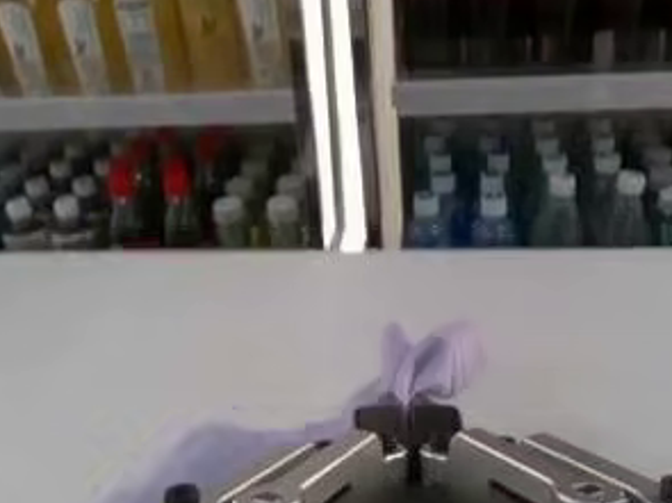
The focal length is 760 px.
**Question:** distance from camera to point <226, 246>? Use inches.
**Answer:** Roughly 39.0 inches from the viewpoint.

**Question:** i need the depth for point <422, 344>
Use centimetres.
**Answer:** About 29.8 centimetres.

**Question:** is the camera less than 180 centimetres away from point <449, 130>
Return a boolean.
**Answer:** True

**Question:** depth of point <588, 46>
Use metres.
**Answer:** Its depth is about 0.830 metres.

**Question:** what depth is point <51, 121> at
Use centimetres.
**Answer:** Depth: 94.2 centimetres.

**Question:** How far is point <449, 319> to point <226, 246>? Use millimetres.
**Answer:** The distance is about 706 millimetres.

